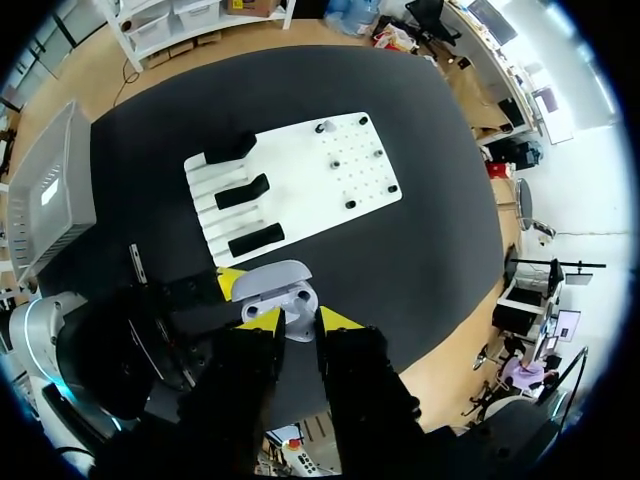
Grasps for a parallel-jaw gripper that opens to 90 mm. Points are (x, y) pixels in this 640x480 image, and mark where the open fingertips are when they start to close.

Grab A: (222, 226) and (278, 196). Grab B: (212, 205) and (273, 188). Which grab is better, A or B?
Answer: B

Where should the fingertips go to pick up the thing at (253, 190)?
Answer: [[237, 180], [248, 211]]

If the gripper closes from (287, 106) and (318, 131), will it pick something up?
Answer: No

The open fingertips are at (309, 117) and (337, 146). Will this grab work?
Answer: Yes

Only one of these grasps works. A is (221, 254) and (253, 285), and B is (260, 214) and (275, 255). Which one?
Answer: B

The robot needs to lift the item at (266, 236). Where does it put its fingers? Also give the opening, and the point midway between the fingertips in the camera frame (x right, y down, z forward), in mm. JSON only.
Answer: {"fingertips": [[250, 223], [262, 255]], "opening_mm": 42, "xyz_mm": [-64, 8, 257]}

